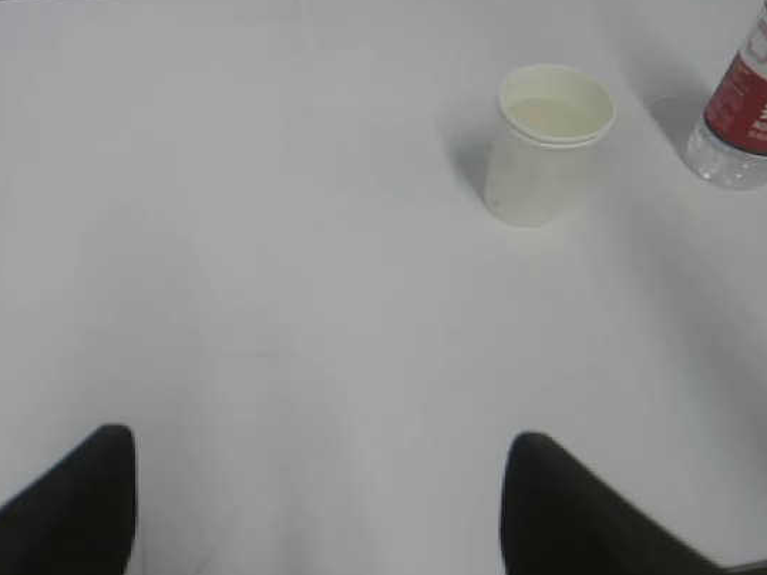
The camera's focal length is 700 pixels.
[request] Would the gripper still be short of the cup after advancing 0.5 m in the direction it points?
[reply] No
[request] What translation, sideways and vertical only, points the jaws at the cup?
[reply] I'd say 0.135 m right and 0.022 m up.
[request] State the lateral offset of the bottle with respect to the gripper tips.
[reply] 0.257 m right.
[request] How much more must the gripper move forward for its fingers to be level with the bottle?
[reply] 0.349 m or so.
